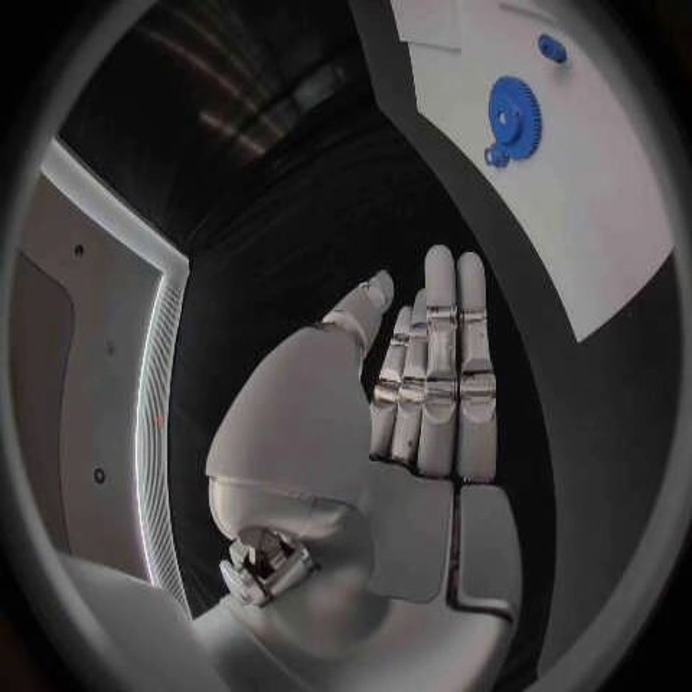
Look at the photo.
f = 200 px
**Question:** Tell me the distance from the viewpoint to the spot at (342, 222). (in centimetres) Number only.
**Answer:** 76.3

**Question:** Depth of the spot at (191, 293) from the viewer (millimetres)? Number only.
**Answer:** 1334

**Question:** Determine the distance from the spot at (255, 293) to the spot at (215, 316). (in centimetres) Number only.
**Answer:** 40.0

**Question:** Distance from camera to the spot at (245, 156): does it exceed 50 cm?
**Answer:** Yes.

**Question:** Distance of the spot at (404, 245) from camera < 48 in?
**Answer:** Yes.

